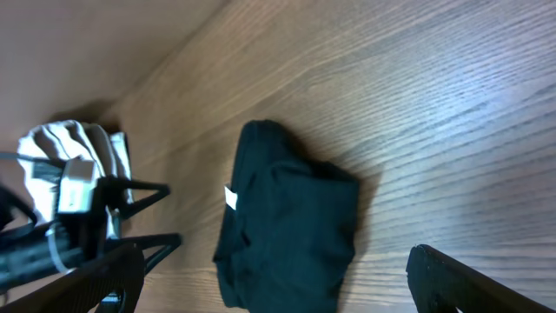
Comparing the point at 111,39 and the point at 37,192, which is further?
the point at 37,192

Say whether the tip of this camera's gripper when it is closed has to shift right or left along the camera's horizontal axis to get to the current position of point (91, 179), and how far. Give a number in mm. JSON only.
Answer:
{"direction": "left", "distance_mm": 176}

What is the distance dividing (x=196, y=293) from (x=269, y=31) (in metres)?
0.437

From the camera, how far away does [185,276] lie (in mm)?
501

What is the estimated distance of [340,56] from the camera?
1.033 ft

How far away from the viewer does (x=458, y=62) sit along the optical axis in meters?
0.251

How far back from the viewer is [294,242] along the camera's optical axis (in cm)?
29.0

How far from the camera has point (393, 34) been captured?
282 millimetres

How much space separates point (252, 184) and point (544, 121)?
27.1cm

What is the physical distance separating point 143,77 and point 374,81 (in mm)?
449

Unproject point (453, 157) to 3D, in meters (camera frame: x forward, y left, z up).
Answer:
(0.257, -0.163, -0.002)

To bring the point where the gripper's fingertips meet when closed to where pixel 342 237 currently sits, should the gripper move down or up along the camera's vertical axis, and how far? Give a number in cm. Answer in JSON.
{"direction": "down", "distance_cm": 4.8}

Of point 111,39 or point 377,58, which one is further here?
point 111,39

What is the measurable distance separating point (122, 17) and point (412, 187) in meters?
0.419

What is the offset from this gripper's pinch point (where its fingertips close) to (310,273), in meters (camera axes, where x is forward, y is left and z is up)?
(0.186, -0.035, -0.083)

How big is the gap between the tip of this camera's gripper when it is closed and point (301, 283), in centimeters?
21.5

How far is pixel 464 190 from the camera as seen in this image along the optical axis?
25.3cm

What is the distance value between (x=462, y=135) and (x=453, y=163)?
0.027m

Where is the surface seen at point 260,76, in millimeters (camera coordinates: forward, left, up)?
(383, 21, 108)

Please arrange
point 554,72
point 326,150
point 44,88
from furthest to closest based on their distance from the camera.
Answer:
point 44,88 → point 326,150 → point 554,72

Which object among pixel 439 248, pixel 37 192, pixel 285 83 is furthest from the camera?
pixel 37 192

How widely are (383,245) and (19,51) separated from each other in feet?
1.716

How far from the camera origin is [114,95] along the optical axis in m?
0.588

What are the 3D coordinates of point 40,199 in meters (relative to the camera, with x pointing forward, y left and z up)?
(0.562, 0.474, -0.089)

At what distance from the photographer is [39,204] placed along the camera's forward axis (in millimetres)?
562

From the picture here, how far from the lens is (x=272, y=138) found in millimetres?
330

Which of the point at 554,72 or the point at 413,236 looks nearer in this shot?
the point at 554,72
